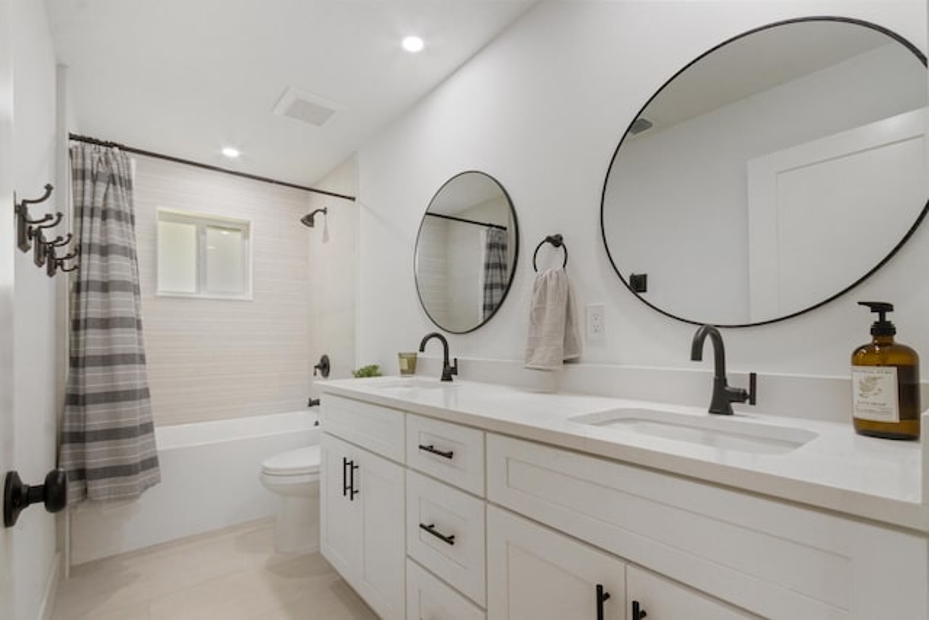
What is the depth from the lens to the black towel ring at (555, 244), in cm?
166.8
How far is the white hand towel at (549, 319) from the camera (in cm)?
159.1
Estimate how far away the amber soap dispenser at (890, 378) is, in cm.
87.0
